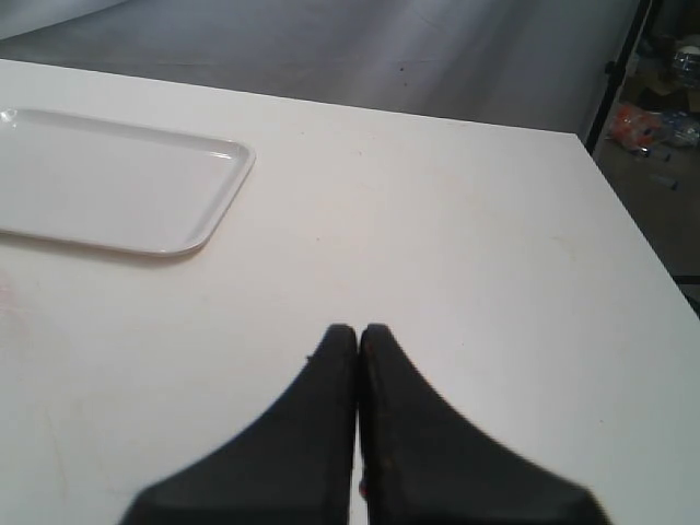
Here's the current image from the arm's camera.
### I'd like the distance from the camera to the point at x=162, y=72. Report lengths in metres.
Along the camera's viewing axis, the point at x=162, y=72 is 1.321 meters out.

### Given 0.2 meters, is the point at x=278, y=211 nearer the camera than that? (yes/no)
no

### In terms of depth, which comes first from the camera: the point at x=225, y=426 or the point at x=602, y=330?
In the comparison between the point at x=225, y=426 and the point at x=602, y=330, the closer to the camera is the point at x=225, y=426.

### Tell me which of the point at x=109, y=46 and the point at x=492, y=187 is more distant from the lens.
Comparing how far the point at x=109, y=46 and the point at x=492, y=187 are from the camera, the farther is the point at x=109, y=46.

### camera to the point at x=580, y=18 distance pls
Report lengths in metres.
The point at x=580, y=18 appears at a camera distance of 1.252 meters.

